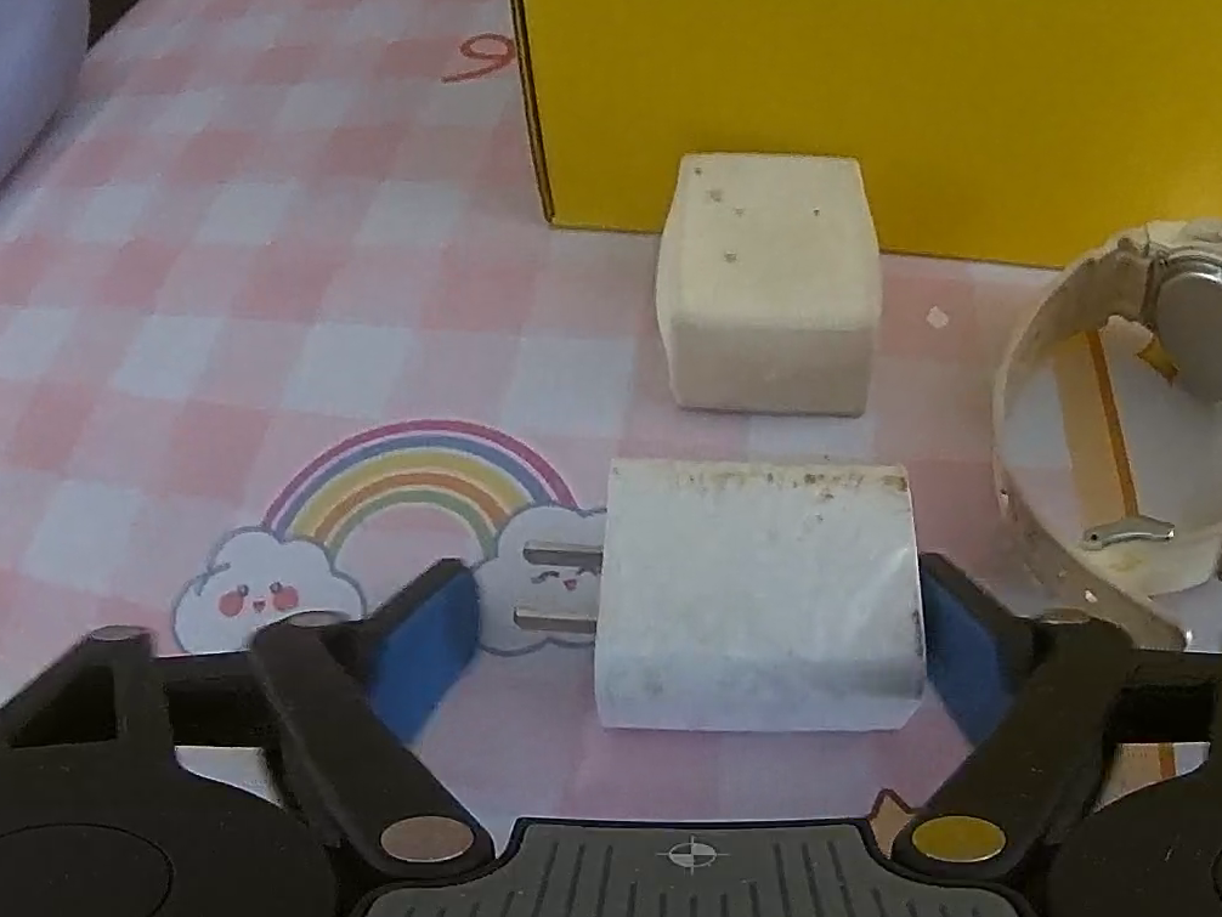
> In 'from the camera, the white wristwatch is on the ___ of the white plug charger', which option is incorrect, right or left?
left
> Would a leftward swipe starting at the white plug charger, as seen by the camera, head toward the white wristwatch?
no
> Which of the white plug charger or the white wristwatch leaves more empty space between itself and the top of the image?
the white plug charger
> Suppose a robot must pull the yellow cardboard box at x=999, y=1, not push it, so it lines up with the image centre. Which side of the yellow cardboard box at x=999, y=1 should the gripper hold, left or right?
left
